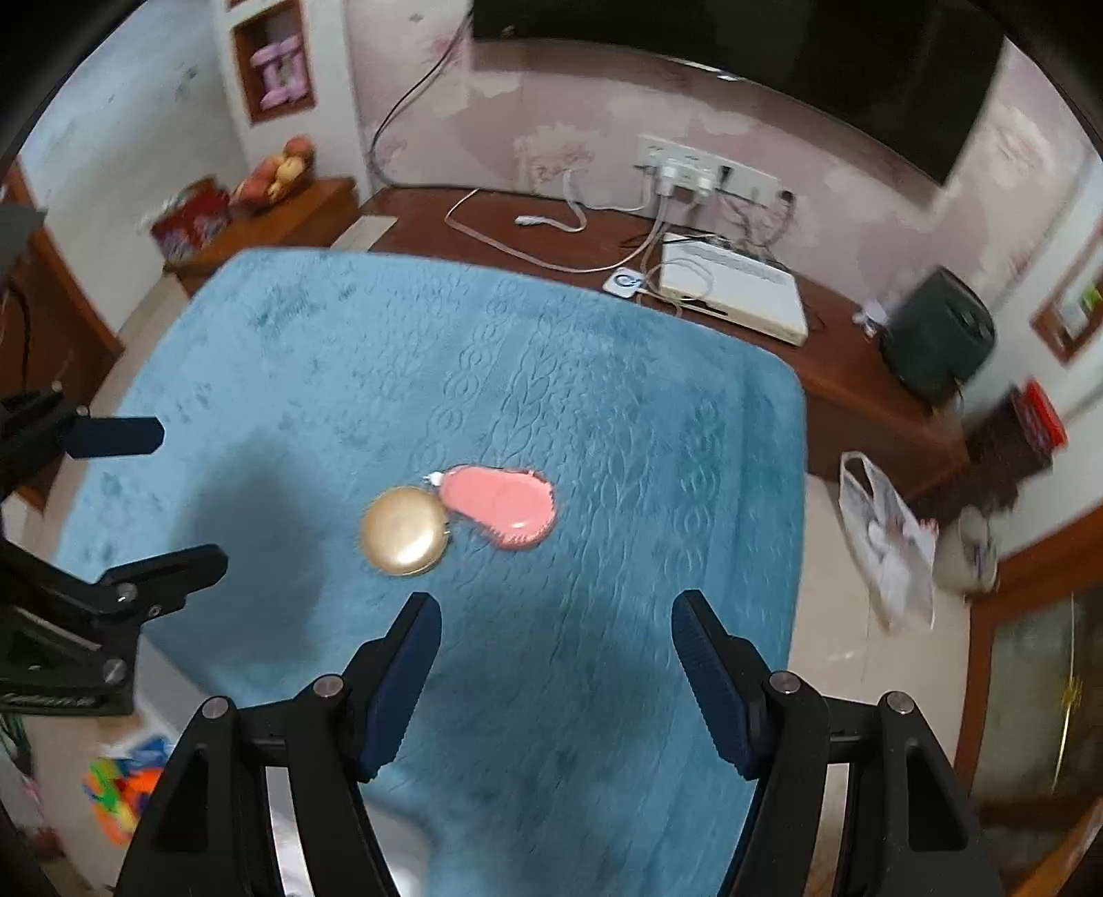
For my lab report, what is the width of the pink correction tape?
Best guess: 43 mm.
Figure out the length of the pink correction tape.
Around 65 mm, longest side.
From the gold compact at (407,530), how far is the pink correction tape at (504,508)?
About 56 mm apart.
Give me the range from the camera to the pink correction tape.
I'd say 235 mm.
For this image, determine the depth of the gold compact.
The depth is 226 mm.
